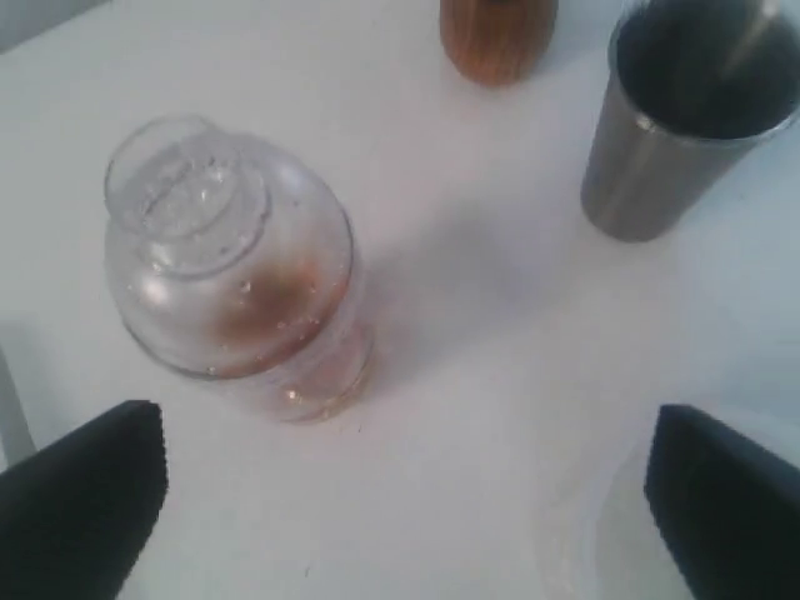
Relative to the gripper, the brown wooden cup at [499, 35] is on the right.
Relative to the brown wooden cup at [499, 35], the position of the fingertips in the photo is lower.
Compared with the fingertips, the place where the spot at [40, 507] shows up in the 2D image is lower.
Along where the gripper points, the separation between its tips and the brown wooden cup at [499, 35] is 0.30m.
